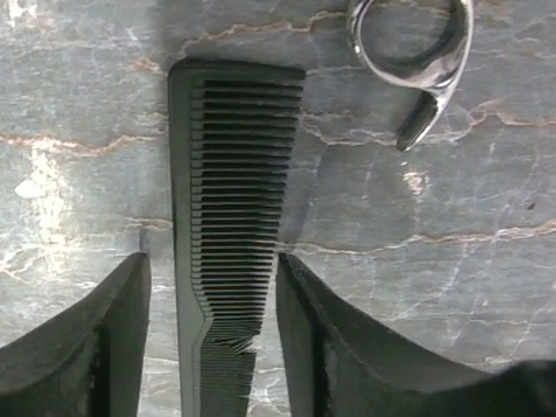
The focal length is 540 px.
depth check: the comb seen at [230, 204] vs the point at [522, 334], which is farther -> point at [522, 334]
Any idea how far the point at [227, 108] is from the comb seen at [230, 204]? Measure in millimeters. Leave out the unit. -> 30
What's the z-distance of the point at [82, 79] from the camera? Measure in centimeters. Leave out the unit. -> 11.0
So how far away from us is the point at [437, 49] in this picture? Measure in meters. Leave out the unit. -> 0.111
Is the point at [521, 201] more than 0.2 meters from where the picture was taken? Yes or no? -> no
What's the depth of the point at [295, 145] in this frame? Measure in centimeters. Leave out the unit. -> 12.7
